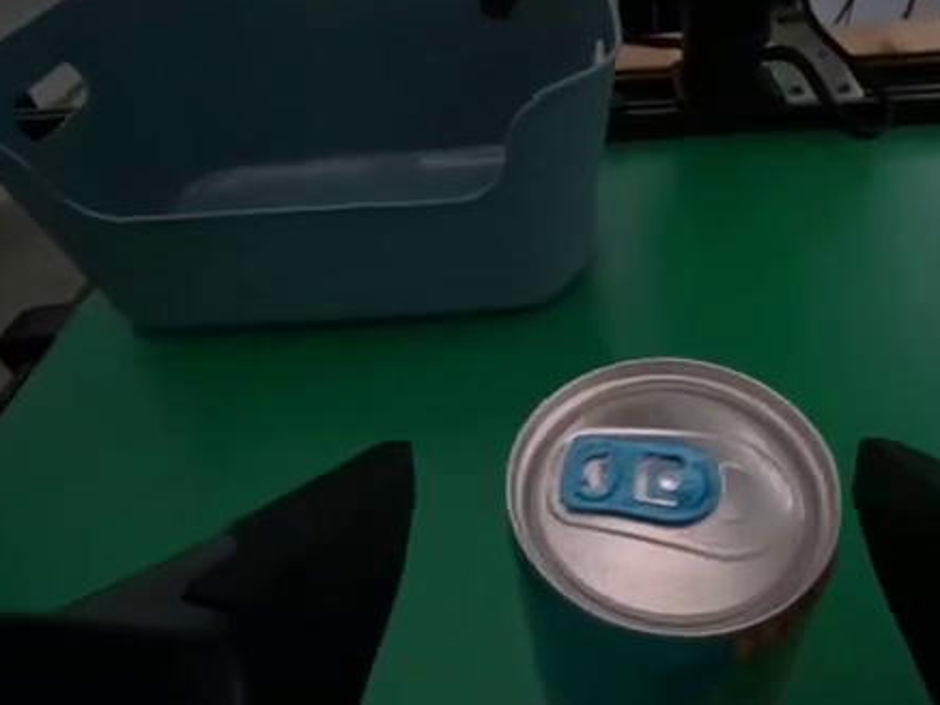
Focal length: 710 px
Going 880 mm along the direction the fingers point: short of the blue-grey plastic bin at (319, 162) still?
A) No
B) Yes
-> A)
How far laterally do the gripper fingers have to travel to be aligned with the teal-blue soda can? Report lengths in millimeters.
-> 8 mm to the right.
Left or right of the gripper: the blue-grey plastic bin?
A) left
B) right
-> A)
